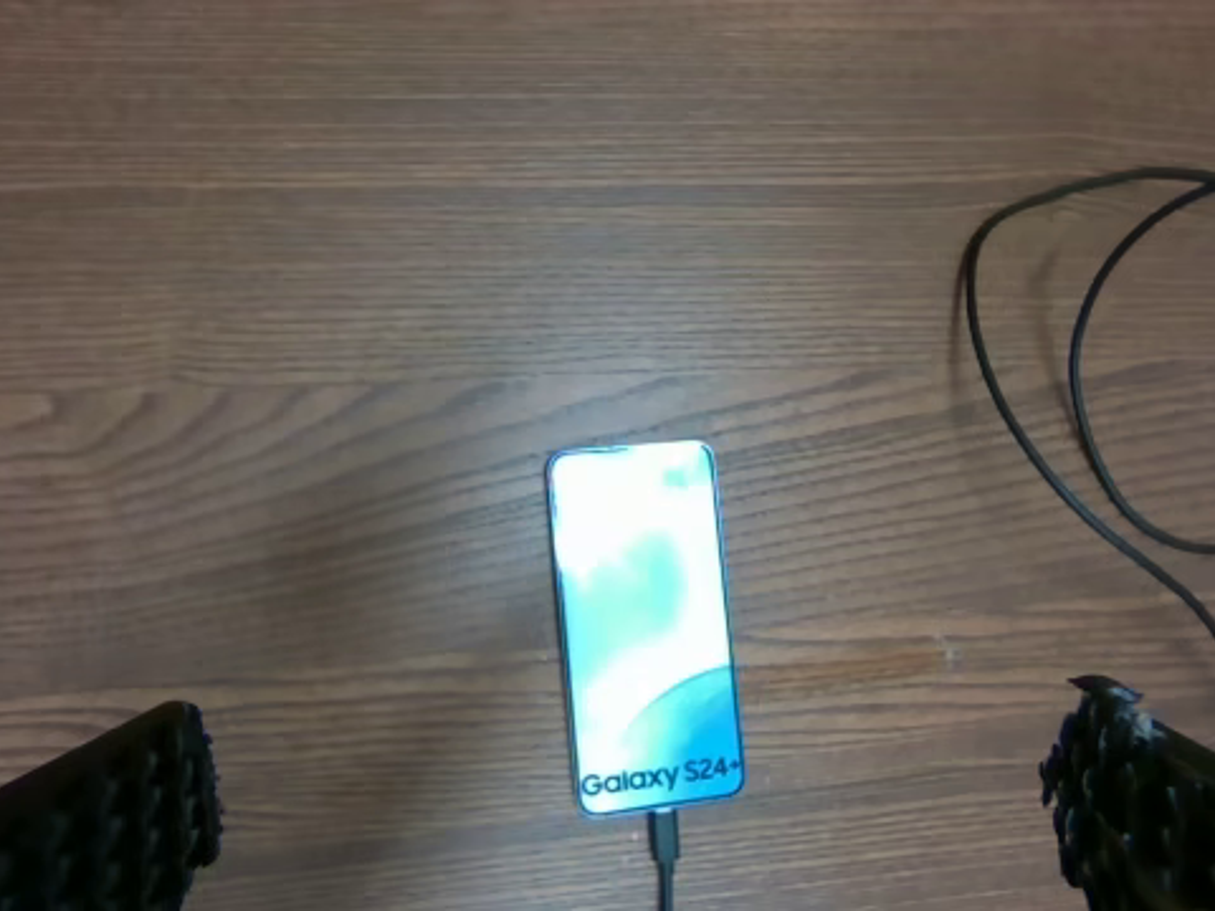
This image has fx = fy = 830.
In the real world, how wide is the phone?
A. 14.6 centimeters
B. 7.4 centimeters
=> B
Along whichever side is longest, how long is the phone?
A. 7.9 centimeters
B. 15.6 centimeters
C. 4.0 centimeters
=> B
What depth would a depth sensor at the camera report for the phone?
A. 25.2 centimeters
B. 36.5 centimeters
=> B
